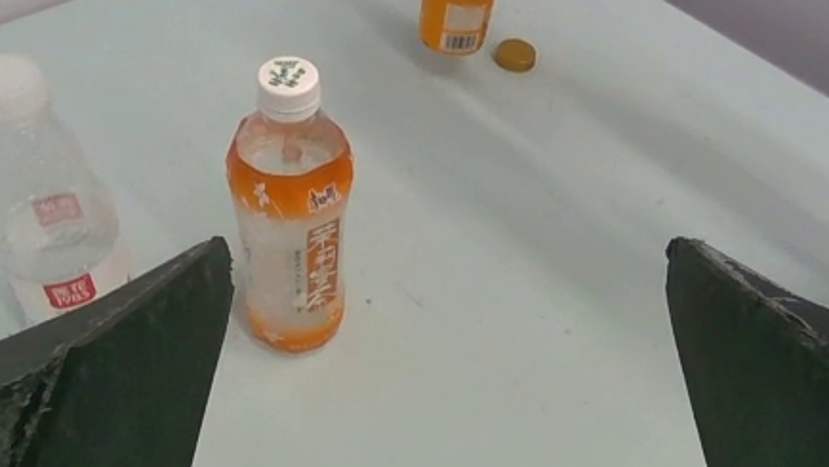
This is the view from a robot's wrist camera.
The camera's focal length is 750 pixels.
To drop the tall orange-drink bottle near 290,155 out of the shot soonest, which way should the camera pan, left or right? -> Right
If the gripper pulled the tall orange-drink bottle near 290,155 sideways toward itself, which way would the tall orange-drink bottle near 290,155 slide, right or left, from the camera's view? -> Right
